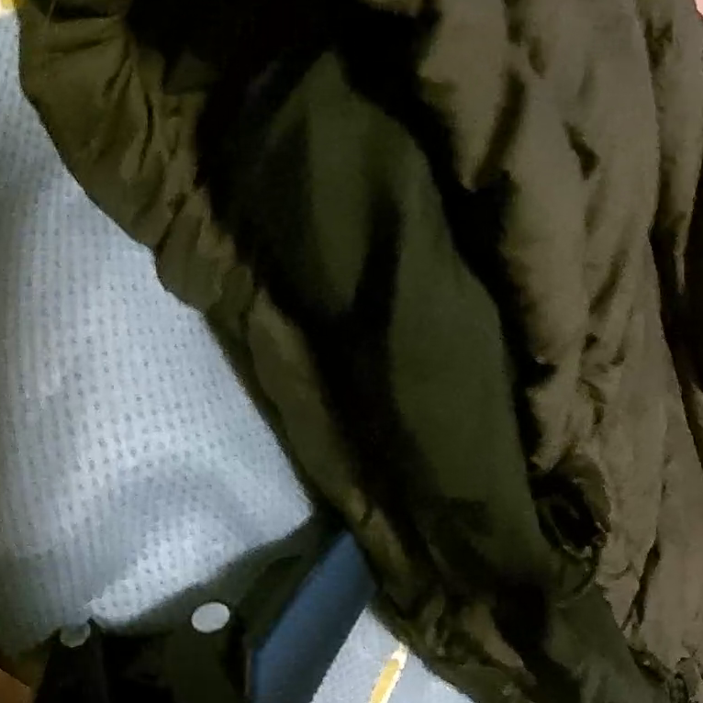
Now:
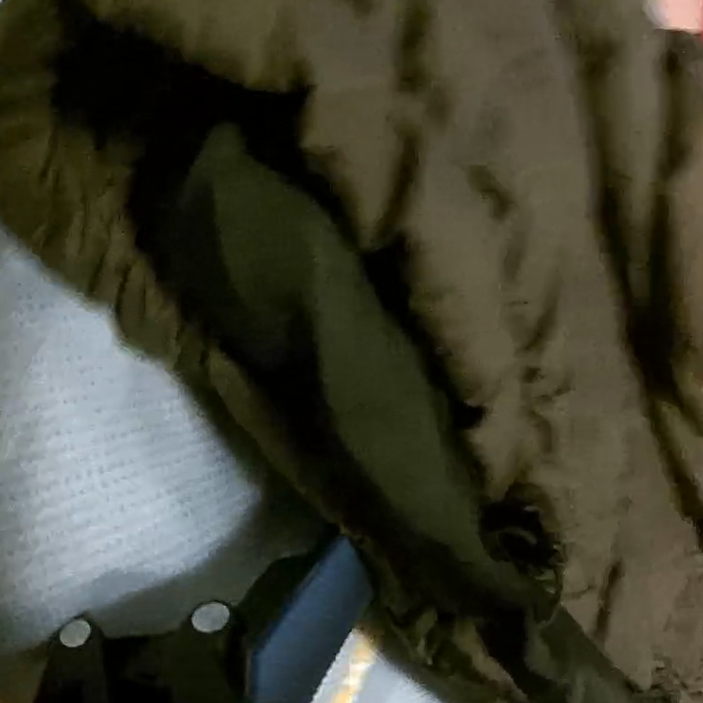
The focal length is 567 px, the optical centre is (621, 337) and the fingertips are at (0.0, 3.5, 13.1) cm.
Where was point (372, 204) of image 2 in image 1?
[478, 142]
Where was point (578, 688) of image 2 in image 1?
[592, 680]
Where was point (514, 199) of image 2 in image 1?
[599, 158]
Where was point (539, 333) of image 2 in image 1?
[600, 301]
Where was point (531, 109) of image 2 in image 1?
[615, 72]
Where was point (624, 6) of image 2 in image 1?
out of view
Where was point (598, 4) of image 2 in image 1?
out of view
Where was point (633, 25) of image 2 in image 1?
[685, 10]
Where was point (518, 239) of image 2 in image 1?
[596, 201]
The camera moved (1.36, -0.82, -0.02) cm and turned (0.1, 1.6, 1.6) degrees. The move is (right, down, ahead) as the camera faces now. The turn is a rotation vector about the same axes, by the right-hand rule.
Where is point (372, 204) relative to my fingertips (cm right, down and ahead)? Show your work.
Match in image 1: (478, 142)
Lens distortion: too large to triangulate
Depth by eye ≈ 7.3 cm
Right of the camera ≈ -3.5 cm
Down from the camera ≈ -1.9 cm
From the fingertips = (right, down, depth) - fingertips = (-3.5, -1.9, 7.3) - (0.0, 3.5, 13.1) = (-3.5, -5.4, -5.8) cm
Would closing now pinch that exact spot? no
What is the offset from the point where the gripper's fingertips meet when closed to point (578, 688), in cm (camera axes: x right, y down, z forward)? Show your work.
Match in image 1: (592, 680)
Lens distortion: too large to triangulate
Depth by eye ≈ 17.5 cm
Right of the camera ≈ -1.5 cm
Down from the camera ≈ 12.7 cm
From the fingertips = (right, down, depth) - fingertips = (-1.5, 12.7, 17.5) - (0.0, 3.5, 13.1) = (-1.5, 9.2, 4.4) cm
Would closing now pinch that exact spot? no
